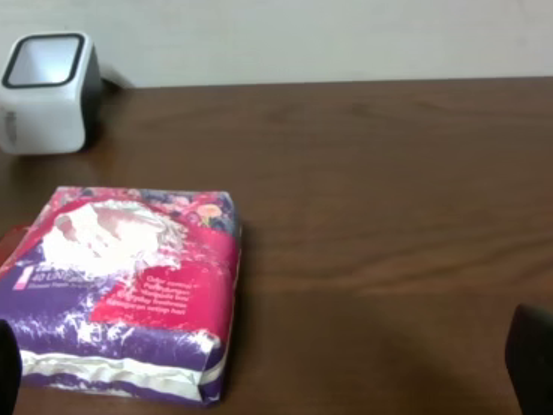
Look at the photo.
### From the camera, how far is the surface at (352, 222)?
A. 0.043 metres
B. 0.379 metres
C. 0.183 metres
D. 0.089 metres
B

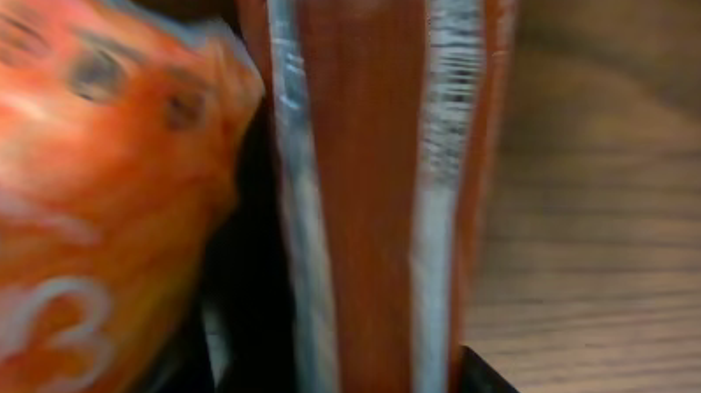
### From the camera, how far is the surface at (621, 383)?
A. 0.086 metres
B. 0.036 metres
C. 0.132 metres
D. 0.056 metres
C

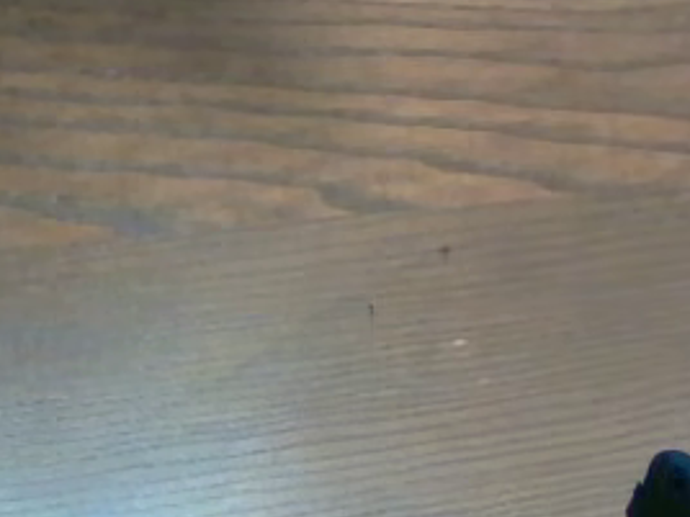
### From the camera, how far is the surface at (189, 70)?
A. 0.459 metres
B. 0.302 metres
B

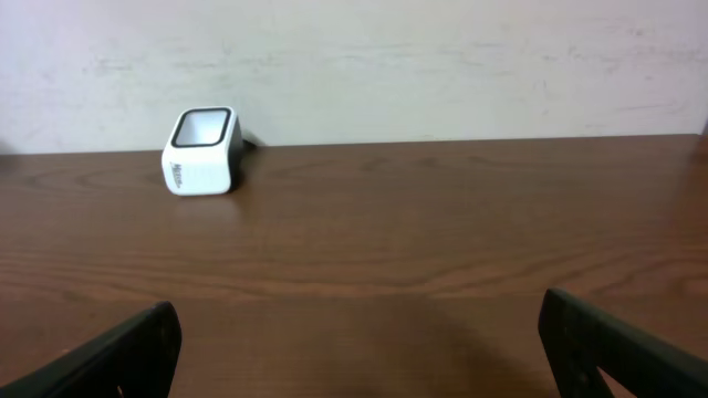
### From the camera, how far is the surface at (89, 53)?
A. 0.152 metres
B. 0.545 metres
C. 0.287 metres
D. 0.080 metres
B

